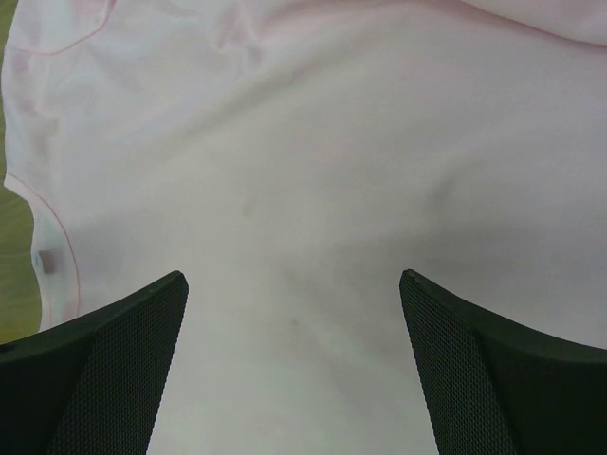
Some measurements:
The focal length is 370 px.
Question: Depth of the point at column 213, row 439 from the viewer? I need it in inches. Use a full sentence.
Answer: The point at column 213, row 439 sits 11.3 inches from the camera.

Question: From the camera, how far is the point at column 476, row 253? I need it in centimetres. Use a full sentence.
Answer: In this image, the depth of the point at column 476, row 253 is roughly 18.4 centimetres.

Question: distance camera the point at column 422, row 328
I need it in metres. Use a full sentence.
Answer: From the viewpoint of this photo, the point at column 422, row 328 is 0.121 metres away.

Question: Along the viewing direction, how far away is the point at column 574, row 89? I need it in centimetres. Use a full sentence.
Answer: The camera is separated from the point at column 574, row 89 by 15.8 centimetres.

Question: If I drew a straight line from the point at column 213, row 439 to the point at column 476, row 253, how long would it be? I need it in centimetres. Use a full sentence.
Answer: distance from the point at column 213, row 439 to the point at column 476, row 253 is roughly 24.1 centimetres

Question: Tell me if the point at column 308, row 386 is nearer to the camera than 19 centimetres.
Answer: Nope

